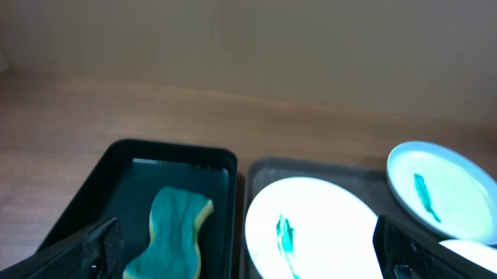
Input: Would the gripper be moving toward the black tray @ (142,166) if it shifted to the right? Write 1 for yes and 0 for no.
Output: 0
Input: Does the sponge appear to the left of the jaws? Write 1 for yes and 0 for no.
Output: 1
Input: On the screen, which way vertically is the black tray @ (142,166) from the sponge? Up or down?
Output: up
